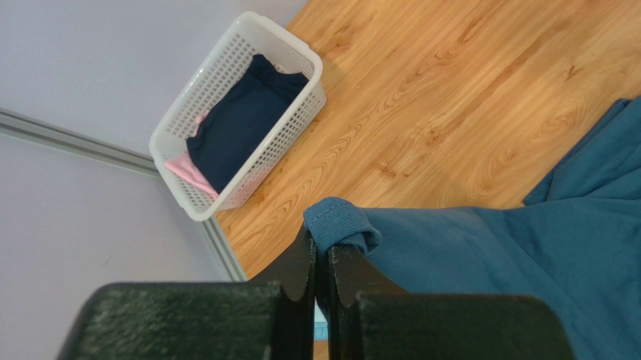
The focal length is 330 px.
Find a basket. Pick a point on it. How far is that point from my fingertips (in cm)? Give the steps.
Where the fingertips would meet: pixel (323, 224), depth ≈ 14.9 cm
Basket: pixel (254, 35), depth ≈ 64.0 cm
Forward = object depth − fingertip depth = 64.0 − 14.9 = 49.1 cm
Right of the fingertips ≈ -13.8 cm
Down from the fingertips ≈ -31.1 cm
Straight-line distance = √(forward² + right² + down²) = √(49.1² + (-13.8)² + (-31.1)²) = 59.7 cm
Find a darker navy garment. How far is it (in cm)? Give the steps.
Position in the image: (241, 119)
Edges: (200, 170), (278, 72)
Span in pixels = √((278 − 200)² + (170 − 72)²) = 125 px
True span ≈ 25.1 cm
Depth = focal length × true span ÷ span in pixels = 330 × 25.1 ÷ 125 = 66.3 cm
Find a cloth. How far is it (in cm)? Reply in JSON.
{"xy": [553, 250], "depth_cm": 37.9}
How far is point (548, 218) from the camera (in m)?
0.39
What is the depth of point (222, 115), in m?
0.67
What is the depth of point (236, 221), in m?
0.65
